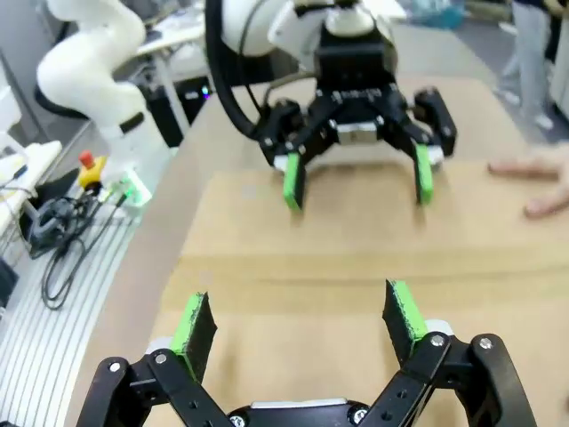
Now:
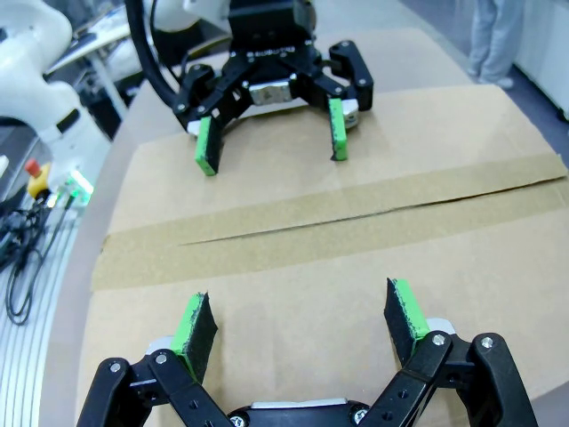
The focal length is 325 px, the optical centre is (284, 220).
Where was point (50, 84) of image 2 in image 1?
[118, 83]
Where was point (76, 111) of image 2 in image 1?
[140, 114]
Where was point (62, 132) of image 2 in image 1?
[124, 132]
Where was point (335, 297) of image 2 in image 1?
hidden
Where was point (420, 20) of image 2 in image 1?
[478, 60]
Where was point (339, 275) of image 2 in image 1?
hidden
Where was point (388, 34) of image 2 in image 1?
[453, 82]
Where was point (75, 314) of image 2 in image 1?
[122, 317]
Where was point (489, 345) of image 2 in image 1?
on the gripper
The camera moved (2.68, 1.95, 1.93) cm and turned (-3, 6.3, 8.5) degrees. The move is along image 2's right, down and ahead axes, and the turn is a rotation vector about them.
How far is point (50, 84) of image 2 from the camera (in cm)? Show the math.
In image 1: (118, 83)
Lens distortion: too large to triangulate
Depth by eye ≈ 44.1 cm
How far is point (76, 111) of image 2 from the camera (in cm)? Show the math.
In image 1: (140, 114)
Lens distortion: too large to triangulate
Depth by eye ≈ 50.0 cm
